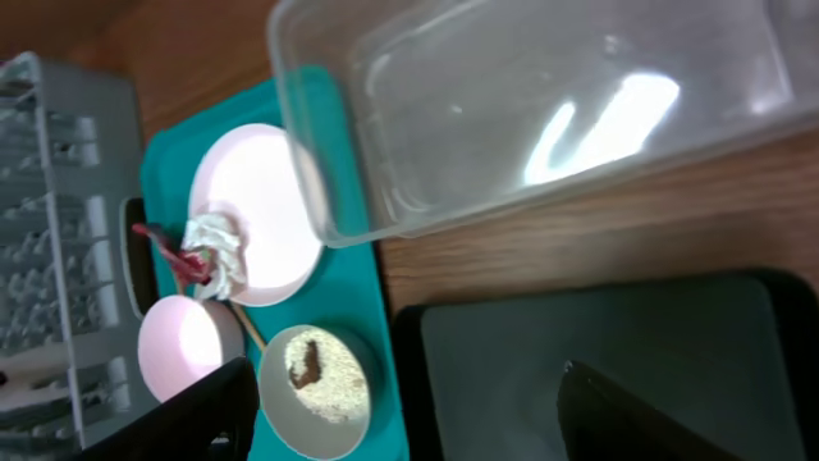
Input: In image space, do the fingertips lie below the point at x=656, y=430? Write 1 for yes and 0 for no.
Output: 0.
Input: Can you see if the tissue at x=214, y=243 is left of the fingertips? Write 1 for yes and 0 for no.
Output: 1
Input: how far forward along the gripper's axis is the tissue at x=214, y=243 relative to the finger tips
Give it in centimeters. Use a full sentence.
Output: Projected onto the approach axis, the distance from the fingertips to the tissue at x=214, y=243 comes to 31.2 centimeters.
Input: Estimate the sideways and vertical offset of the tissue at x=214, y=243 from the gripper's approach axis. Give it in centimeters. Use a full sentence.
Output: The alignment correction needed for the tissue at x=214, y=243 in the gripper's frame is 20.2 centimeters to the left and 12.2 centimeters down.
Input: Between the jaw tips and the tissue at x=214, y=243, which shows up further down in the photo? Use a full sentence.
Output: The jaw tips are further down in the photo.
